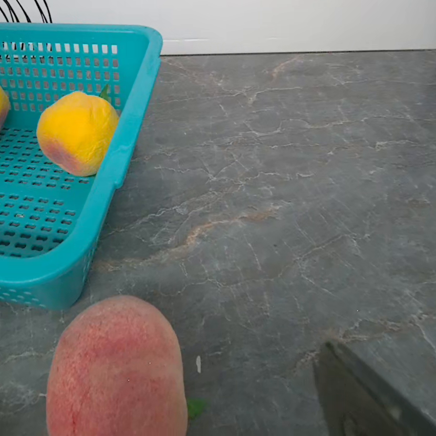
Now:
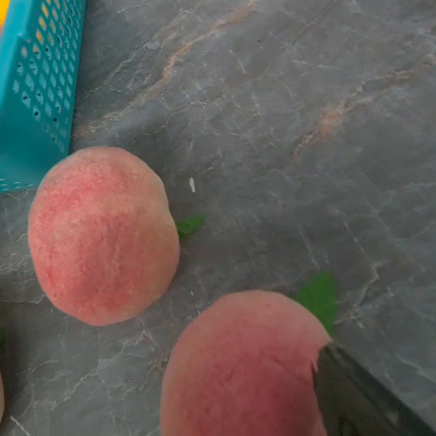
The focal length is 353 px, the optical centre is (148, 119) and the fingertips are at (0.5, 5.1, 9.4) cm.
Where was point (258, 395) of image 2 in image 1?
out of view
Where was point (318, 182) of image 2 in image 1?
[316, 405]
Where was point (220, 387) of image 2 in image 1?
out of view
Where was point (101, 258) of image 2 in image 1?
[132, 420]
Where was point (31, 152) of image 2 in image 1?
[71, 281]
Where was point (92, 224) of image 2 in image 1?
[131, 381]
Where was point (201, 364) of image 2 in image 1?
out of view
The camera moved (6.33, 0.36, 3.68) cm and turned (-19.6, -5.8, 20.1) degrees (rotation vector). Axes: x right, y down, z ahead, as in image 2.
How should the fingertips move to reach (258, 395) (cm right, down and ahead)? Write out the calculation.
Same point in image 1: out of view, so can't triangulate
Depth ≈ 10.1 cm
Right of the camera ≈ 3.2 cm
Down from the camera ≈ 7.4 cm
Offset = (right, down, depth) - fingertips = (3.2, 7.4, 10.1) - (0.5, 5.1, 9.4) = (2.7, 2.3, 0.7) cm
Would closing now pinch that exact spot? no
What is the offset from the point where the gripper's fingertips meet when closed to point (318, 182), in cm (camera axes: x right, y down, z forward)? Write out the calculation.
Same point in image 1: (316, 405)
Lens distortion: small
Corrected for the turn = (316, 405) rotated by (19.6, 5.8, -20.1) degrees = (392, 188)
Shift in x = 392 - 318 = 74 px
Pixels from centre = 392 - 148 = 244 px
Depth = (focal length * move right - pixels from centre * move ahead) / shift = (353 * 6.33 - 244 * 3.68) / 74 = (2234.49 - 897.92) / 74 = 1336.57 / 74 = 18.1 cm
Right of the camera ≈ 8.7 cm
Down from the camera ≈ 3.0 cm
Offset = (right, down, depth) - fingertips = (8.7, 3.0, 18.1) - (0.5, 5.1, 9.4) = (8.2, -2.1, 8.7) cm
Would closing now pinch that exact spot? no
